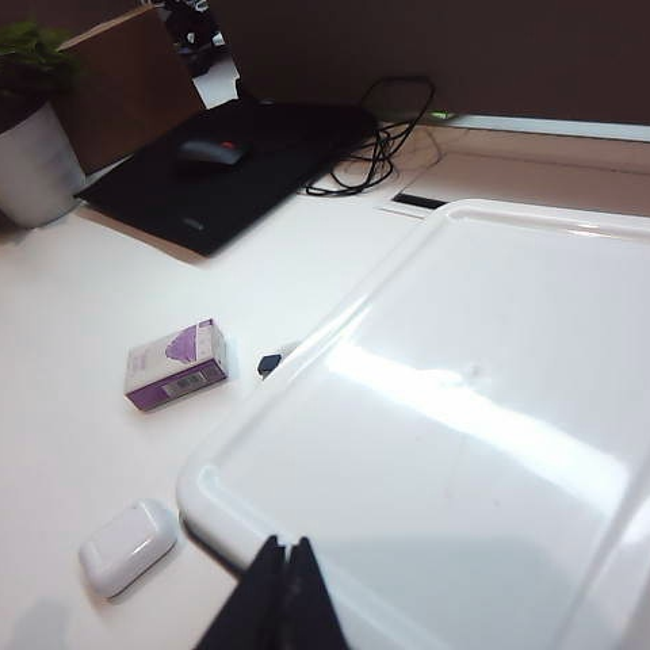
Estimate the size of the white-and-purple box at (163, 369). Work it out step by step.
True size: about 8.1 cm
Opposite edges: (125, 385), (225, 344)
Size in pixels = sqrt((225 - 125)^2 + (385 - 344)^2) = 108 px
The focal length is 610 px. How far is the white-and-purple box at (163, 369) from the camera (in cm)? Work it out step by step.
Distance from the camera = focal length * true size / size in pixels = 610 * 8.1 / 108 = 45.8 cm
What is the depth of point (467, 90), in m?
0.610
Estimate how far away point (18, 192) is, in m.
0.827
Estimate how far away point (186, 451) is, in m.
0.435
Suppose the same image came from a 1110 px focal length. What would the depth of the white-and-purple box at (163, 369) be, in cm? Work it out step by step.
Distance from the camera = focal length * true size / size in pixels = 1110 * 8.1 / 108 = 83.2 cm
